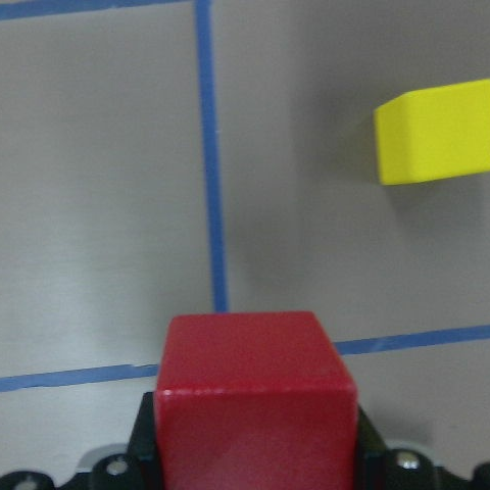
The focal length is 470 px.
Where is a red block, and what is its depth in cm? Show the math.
Pixel: (257, 408)
Opposite edges: (154, 401), (356, 401)
Span in the image = 356 − 154 = 202 px
Real span ≈ 5.1 cm
Depth = focal length × real span / span in the image = 470 × 5.1 / 202 = 11.9 cm
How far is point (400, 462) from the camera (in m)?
0.11
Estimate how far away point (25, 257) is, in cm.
30.9
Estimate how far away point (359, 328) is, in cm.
31.9
